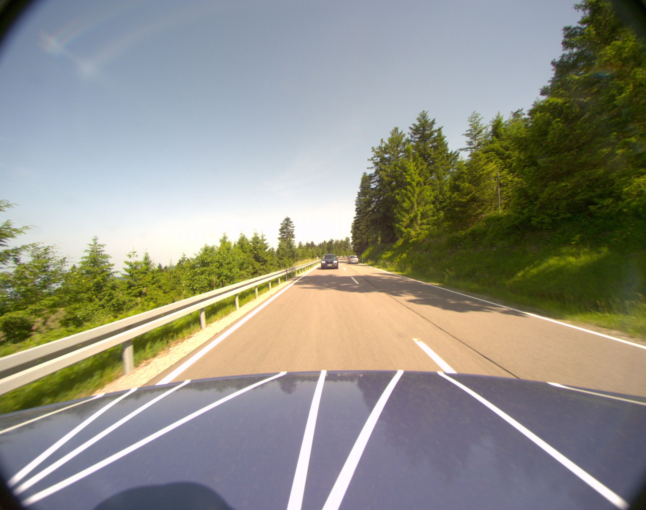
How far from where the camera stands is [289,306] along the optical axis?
7688 millimetres

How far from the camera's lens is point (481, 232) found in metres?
14.7

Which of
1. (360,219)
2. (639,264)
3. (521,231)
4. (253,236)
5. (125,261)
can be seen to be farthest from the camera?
(360,219)

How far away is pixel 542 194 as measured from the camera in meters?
10.1

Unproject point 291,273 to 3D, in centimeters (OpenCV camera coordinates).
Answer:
(-239, 115, 1644)

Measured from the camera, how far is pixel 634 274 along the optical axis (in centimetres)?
640

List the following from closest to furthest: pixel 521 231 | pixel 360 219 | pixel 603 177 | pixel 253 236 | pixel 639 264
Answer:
pixel 639 264, pixel 603 177, pixel 521 231, pixel 253 236, pixel 360 219

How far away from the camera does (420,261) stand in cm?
2127

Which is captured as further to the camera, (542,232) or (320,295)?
(542,232)

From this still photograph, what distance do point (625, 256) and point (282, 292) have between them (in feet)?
39.2

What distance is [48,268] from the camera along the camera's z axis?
9.04m

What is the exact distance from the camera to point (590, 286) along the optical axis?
23.1 feet

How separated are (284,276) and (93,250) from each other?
19731mm

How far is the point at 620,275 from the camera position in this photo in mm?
6657

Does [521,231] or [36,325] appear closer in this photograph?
[36,325]

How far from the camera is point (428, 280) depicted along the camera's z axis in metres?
14.7

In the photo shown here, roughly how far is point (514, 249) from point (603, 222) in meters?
3.37

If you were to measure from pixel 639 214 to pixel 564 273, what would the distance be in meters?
2.77

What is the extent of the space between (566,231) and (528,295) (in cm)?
352

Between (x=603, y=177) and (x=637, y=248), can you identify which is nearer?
(x=637, y=248)

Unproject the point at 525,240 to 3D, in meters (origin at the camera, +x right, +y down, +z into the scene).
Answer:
(10.12, -0.87, 11.39)

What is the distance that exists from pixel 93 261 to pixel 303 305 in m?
23.5

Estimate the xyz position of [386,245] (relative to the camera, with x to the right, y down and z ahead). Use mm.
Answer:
(11448, -2216, 41662)
